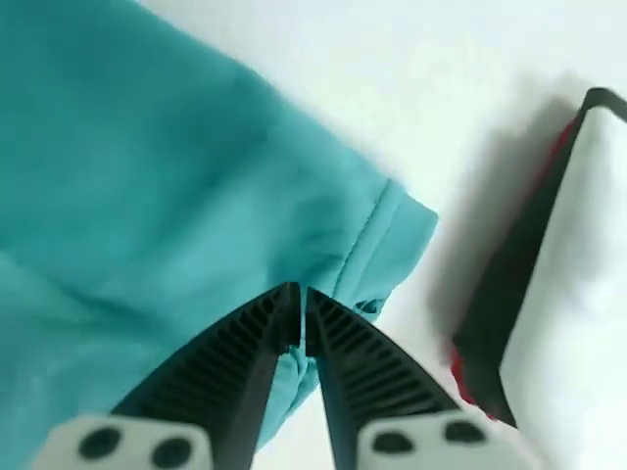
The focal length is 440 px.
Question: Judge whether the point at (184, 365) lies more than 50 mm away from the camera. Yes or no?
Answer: yes

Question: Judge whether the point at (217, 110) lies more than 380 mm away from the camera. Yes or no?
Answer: no

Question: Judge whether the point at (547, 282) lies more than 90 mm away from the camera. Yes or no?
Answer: yes

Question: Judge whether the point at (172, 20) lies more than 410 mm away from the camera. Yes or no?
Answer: no

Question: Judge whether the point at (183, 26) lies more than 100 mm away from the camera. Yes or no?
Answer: yes

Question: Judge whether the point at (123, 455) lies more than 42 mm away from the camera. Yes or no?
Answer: yes

